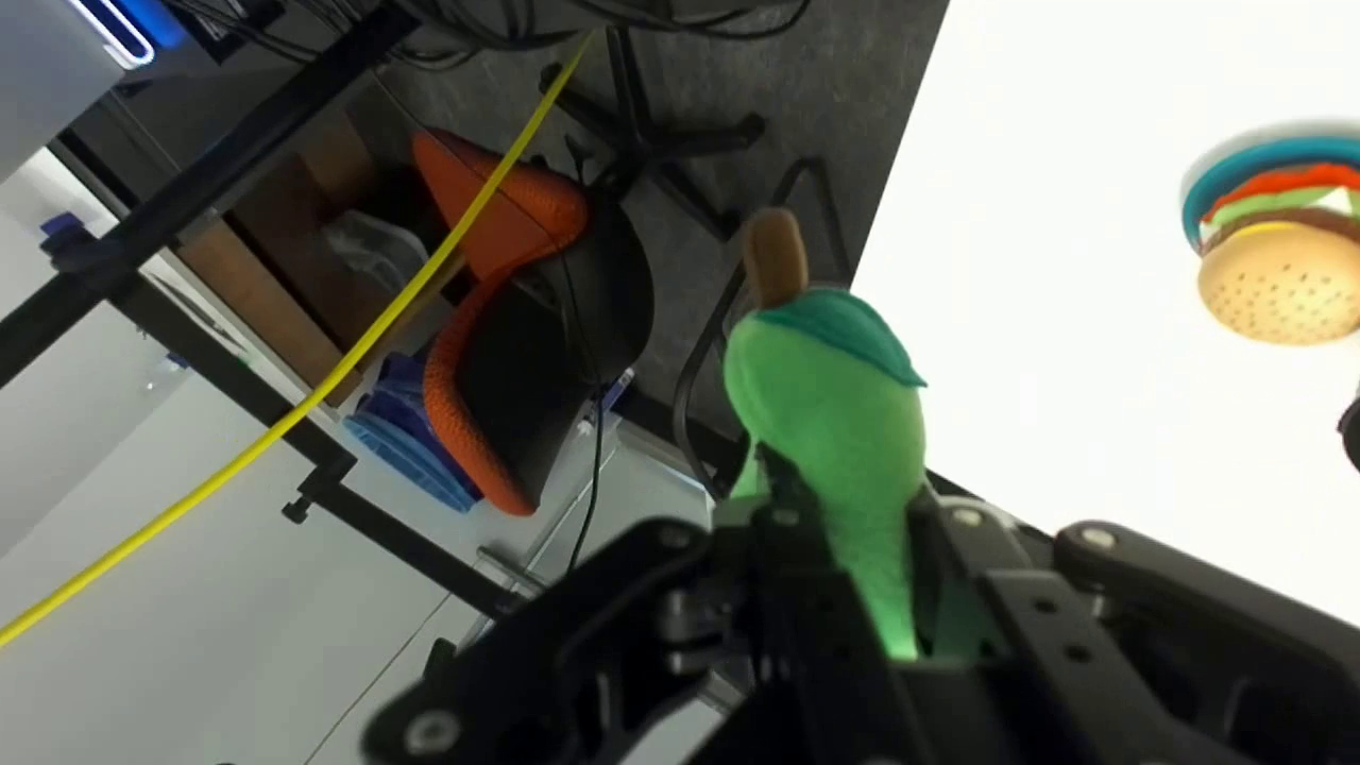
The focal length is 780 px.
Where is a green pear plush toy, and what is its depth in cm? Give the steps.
Pixel: (823, 384)
Edge pixels: (750, 436), (923, 432)
Apparent span = √((923 − 750)² + (436 − 432)²) = 173 px
True span ≈ 3.4 cm
Depth = focal length × true span / apparent span = 780 × 3.4 / 173 = 15.3 cm
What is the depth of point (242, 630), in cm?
238.7
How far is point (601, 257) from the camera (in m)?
1.433
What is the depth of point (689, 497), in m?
3.027
